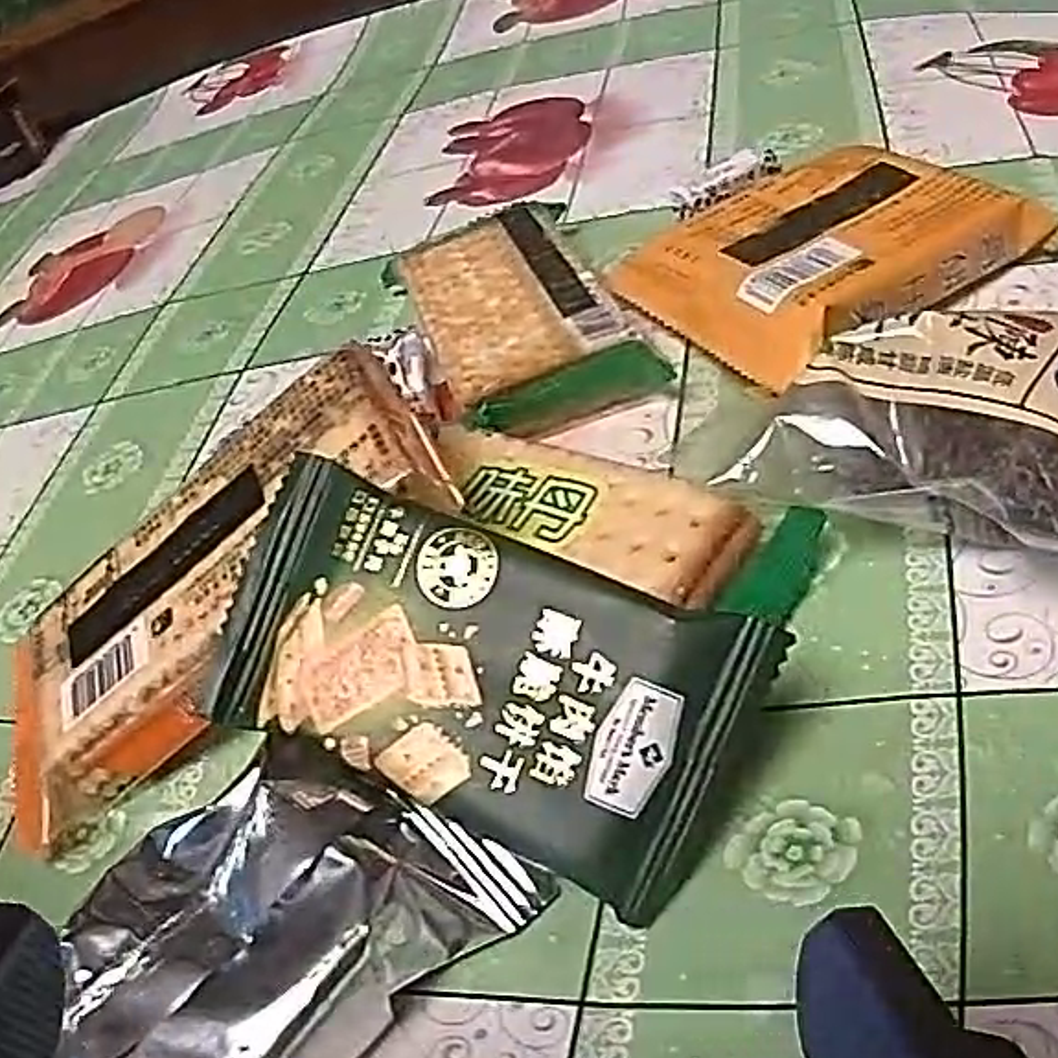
direction to move the silver foil pack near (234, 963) to reach the dark green cracker packet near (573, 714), left or right: right
The silver foil pack is the target; the vertical direction the dark green cracker packet needs to travel in the image is down.
